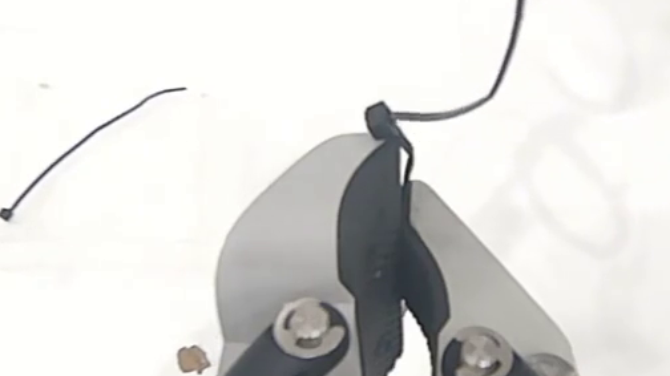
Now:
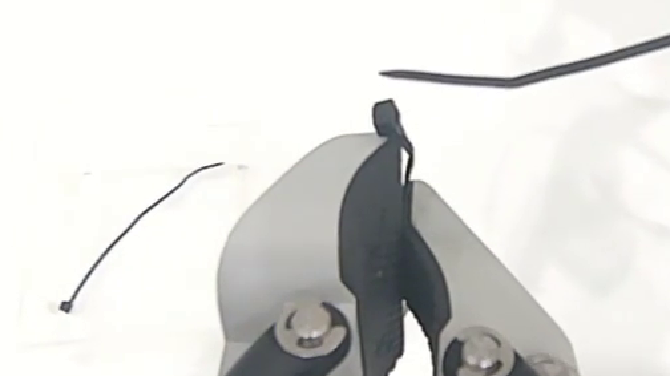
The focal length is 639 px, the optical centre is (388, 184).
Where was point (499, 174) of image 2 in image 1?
[470, 130]
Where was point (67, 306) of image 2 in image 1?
[7, 213]
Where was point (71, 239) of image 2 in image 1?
[24, 151]
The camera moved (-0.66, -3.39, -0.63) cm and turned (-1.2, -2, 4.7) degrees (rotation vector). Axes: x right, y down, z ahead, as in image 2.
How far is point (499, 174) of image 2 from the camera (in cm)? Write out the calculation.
Match in image 1: (470, 130)
Lens distortion: small
Without the rotation = (470, 130) rotated by (1.2, 2, -4.7) degrees = (488, 109)
Shift in y = 109 − 174 = -65 px
Pixels from centre = 109 − 184 = -75 px
Depth = (focal length × move down − pixels from centre × move ahead) / shift = (639 × (-3.39) − (-75) × (-0.63)) / (-65) = (-2166.21 − 47.25) / (-65) = -2213.46 / (-65) = 34.1 cm
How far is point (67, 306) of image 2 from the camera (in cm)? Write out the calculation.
Match in image 1: (7, 213)
Lens distortion: too large to triangulate
Depth by eye ≈ 28.3 cm
